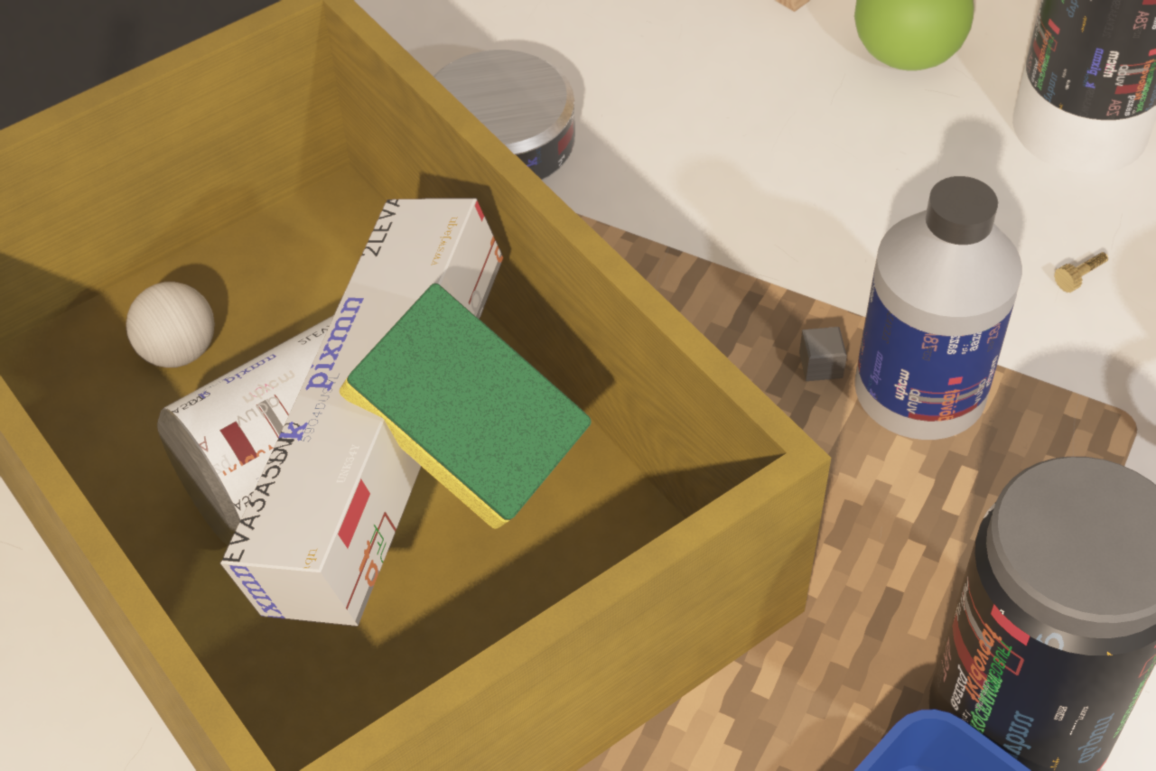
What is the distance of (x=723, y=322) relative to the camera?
894 millimetres

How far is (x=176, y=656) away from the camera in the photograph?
641mm

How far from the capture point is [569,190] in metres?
0.955

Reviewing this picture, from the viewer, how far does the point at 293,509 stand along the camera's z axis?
0.685 meters

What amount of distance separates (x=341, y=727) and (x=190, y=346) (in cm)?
21.6

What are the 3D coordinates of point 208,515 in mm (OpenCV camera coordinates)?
(-171, 60, 800)

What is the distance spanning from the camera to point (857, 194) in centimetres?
95.0

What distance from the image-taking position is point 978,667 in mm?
676

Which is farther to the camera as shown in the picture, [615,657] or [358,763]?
[615,657]

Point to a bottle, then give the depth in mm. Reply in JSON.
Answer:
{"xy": [937, 313], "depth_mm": 774}

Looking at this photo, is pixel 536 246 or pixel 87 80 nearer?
pixel 536 246

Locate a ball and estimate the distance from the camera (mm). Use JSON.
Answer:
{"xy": [170, 324], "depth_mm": 846}

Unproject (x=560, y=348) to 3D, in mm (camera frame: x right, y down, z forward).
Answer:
(-9, -18, 840)

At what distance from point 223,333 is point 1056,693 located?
17.98 inches

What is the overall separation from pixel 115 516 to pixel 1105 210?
544mm

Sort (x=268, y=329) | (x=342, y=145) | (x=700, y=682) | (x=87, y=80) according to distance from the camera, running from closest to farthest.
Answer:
(x=700, y=682) < (x=268, y=329) < (x=342, y=145) < (x=87, y=80)

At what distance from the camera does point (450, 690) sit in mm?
631

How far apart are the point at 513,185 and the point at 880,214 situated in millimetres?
246

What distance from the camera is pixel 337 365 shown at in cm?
73.0
